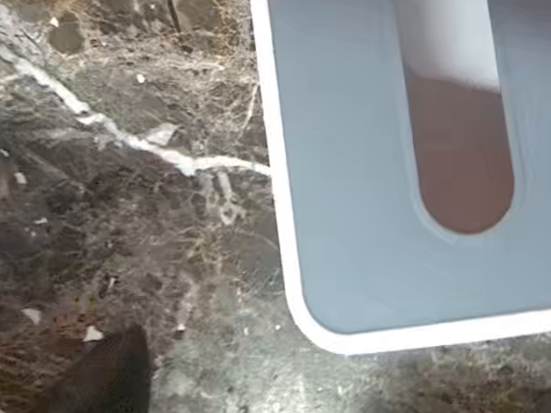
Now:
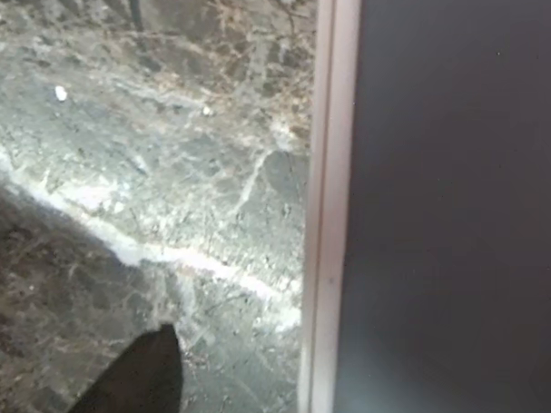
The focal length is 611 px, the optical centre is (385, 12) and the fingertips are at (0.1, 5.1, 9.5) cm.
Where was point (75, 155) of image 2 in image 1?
[152, 113]
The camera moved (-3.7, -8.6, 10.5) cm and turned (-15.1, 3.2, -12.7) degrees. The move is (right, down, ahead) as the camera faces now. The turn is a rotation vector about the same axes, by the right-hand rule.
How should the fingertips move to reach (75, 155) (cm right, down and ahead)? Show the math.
Match in image 1: (152, 113)
Lens distortion: small
With the camera's turn undone = (152, 113) rotated by (15.1, -3.2, 12.7) degrees = (112, -106)
Shift in y = -106 − 155 = -261 px
Pixels from centre = -106 − 12 = -118 px
Depth = (focal length × move down − pixels from centre × move ahead) / shift = (611 × (-8.6) − (-118) × 10.5) / (-261) = (-5254.6 − (-1239)) / (-261) = -4015.6 / (-261) = 15.4 cm
Right of the camera ≈ -7.8 cm
Down from the camera ≈ 3.4 cm
From the fingertips = (right, down, depth) − fingertips = (-7.8, 3.4, 15.4) − (0.1, 5.1, 9.5) = (-7.9, -1.7, 5.9) cm
Is that point where the fingertips would close? no
